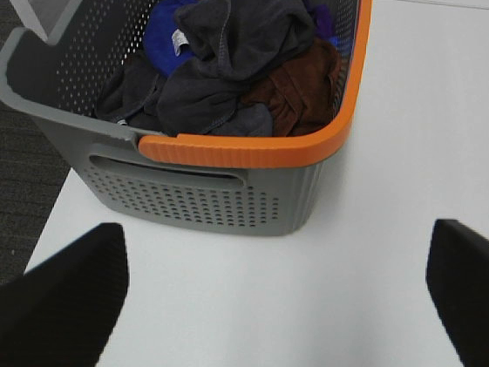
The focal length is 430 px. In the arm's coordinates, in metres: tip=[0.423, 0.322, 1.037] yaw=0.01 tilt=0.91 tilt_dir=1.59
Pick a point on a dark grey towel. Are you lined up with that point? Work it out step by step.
Dark grey towel: pixel (245, 31)
Where the gripper would land if lowered vertically: (269, 357)
Offset right in the image ≈ -0.031 m
Offset up in the image ≈ 0.302 m
Image right, in the arm's axes = (cos(yaw), sin(yaw)) = (cos(0.01), sin(0.01)) = (1.000, 0.010)
Image up, in the arm's axes = (-sin(yaw), cos(yaw)) = (-0.010, 1.000)
Move = offset right * image right + offset up * image up = -0.031 * (1.000, 0.010) + 0.302 * (-0.010, 1.000) = (-0.034, 0.302) m
Goal = tip + move = (0.423, 0.322) + (-0.034, 0.302) = (0.389, 0.624) m
Length of the move = sqrt((-0.034)^2 + 0.302^2) = 0.304 m
Lined up (within 0.02 m)? 0.304 >= 0.02, so no
